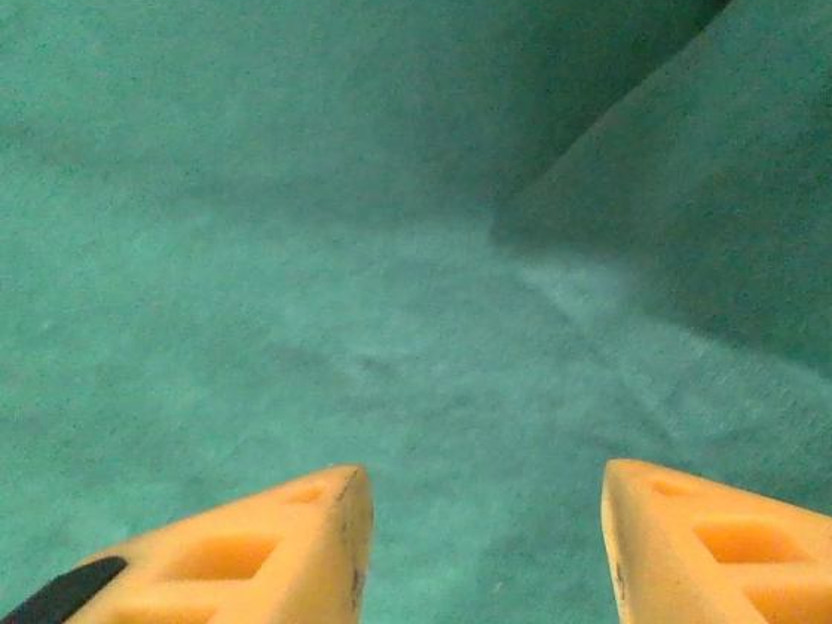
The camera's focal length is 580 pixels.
### image from the wrist: is it up or down to get on the fabric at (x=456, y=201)
Up

### Sideways adjustment for the fabric in cm?
Left: 0.6 cm

### how far forward along the tool axis is the fabric relative to the finger tips
Measure in cm.
6.5 cm

